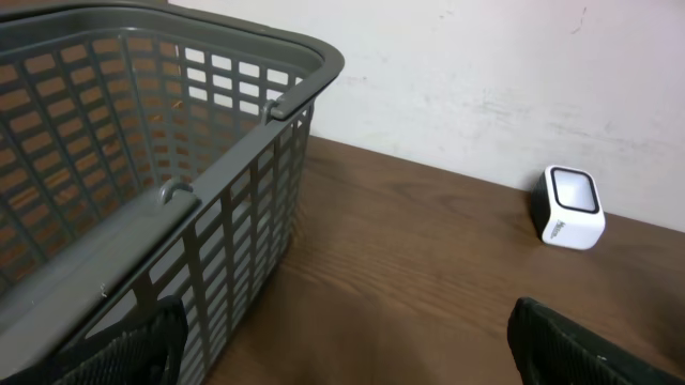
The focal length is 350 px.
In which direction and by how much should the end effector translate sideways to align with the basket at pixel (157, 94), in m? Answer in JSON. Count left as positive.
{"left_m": 0.236}
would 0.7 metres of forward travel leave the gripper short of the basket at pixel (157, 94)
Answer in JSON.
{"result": false}
